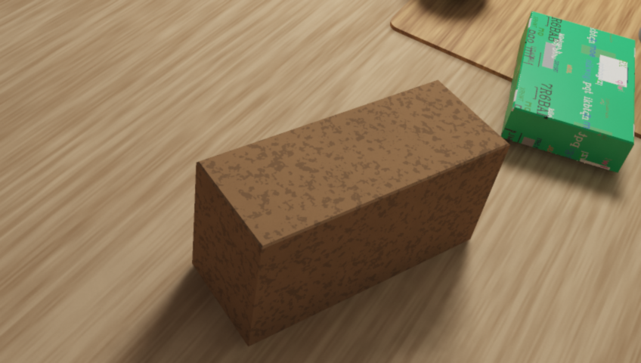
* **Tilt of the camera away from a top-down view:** 45°
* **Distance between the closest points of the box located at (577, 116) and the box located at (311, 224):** 66 mm
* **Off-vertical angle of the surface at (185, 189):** 90°
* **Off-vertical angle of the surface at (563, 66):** 90°
